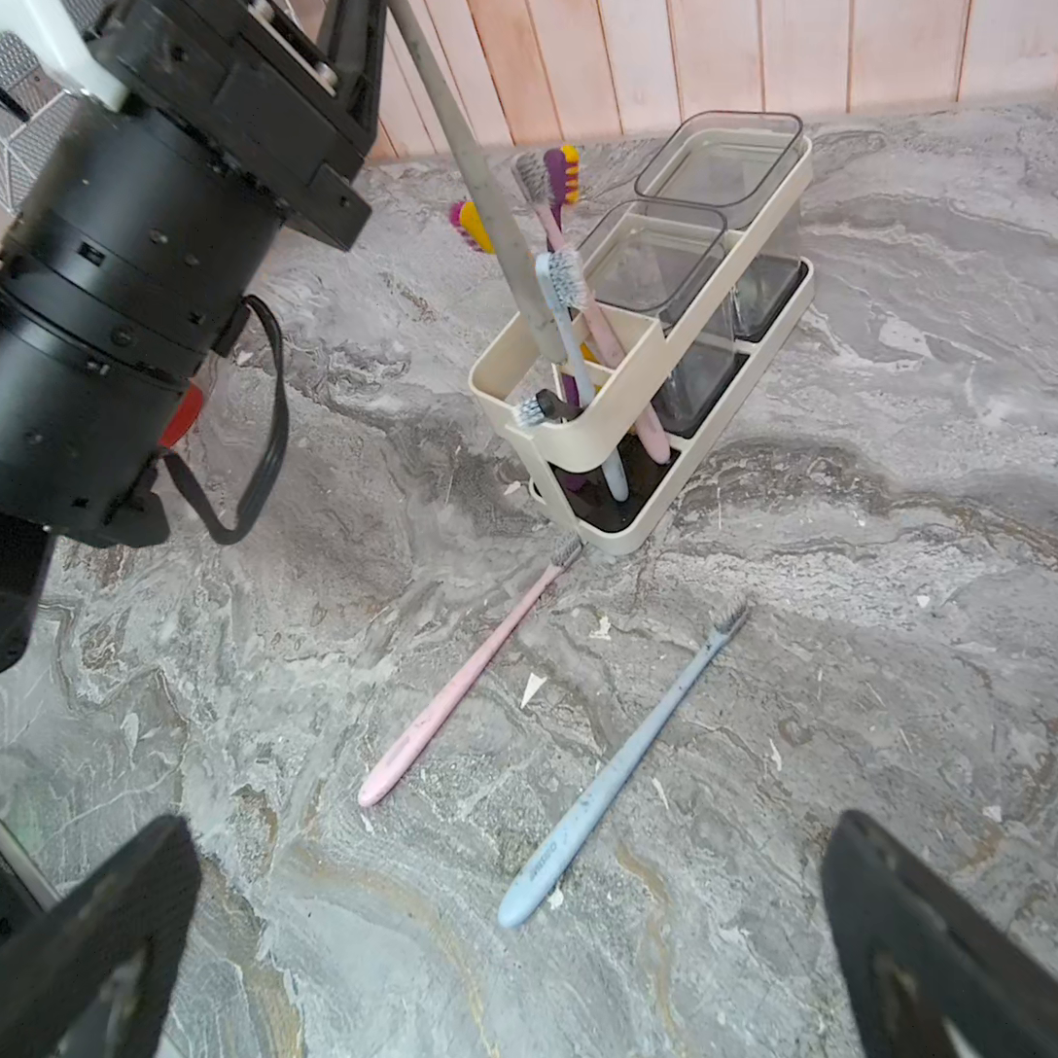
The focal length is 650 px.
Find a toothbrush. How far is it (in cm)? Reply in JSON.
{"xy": [581, 820], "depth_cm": 31.1}
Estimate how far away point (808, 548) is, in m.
0.349
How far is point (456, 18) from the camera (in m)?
0.678
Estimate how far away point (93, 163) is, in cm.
17.0
